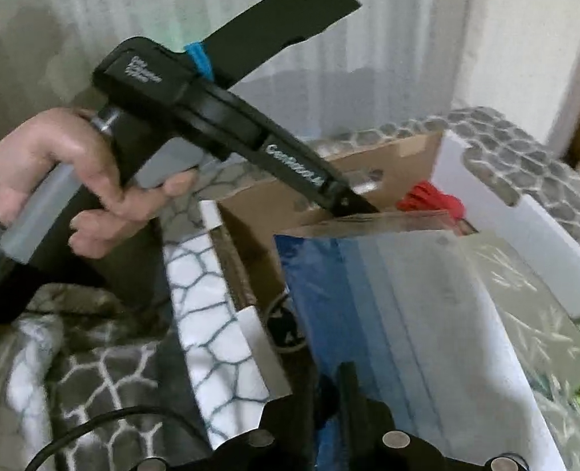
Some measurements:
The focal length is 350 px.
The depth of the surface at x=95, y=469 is 144mm.
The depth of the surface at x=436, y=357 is 122mm.
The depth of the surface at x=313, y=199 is 162mm.
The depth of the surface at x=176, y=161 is 177mm.
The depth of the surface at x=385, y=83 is 509mm.
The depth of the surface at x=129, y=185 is 170mm.
